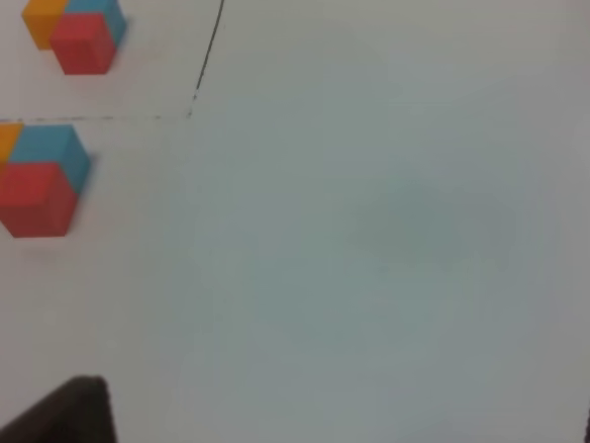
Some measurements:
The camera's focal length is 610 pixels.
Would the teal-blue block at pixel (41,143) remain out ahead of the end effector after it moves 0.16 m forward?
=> Yes
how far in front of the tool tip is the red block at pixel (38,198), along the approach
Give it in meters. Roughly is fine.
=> Roughly 0.31 m
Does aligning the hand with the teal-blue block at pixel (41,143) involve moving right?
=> No
